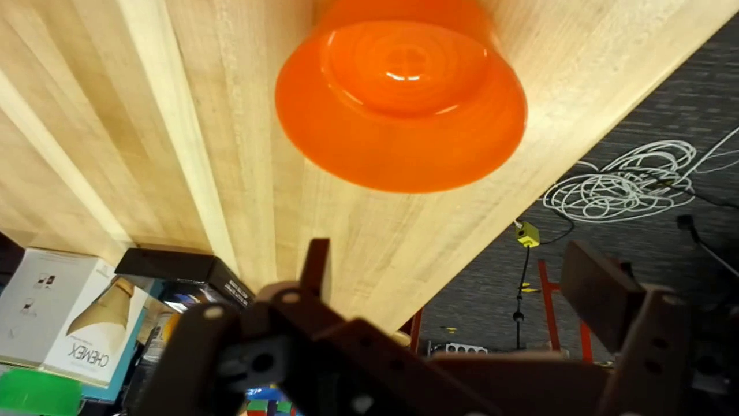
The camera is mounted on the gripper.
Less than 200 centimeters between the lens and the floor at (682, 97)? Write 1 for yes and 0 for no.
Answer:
1
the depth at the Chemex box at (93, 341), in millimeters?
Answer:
Its depth is about 606 millimeters.
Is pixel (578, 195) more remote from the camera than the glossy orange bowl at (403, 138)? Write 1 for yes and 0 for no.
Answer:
1
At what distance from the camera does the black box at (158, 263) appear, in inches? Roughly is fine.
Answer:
21 inches.
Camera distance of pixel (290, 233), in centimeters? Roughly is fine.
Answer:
About 44 centimeters.
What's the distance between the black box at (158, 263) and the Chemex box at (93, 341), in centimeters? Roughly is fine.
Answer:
20 centimeters or so.
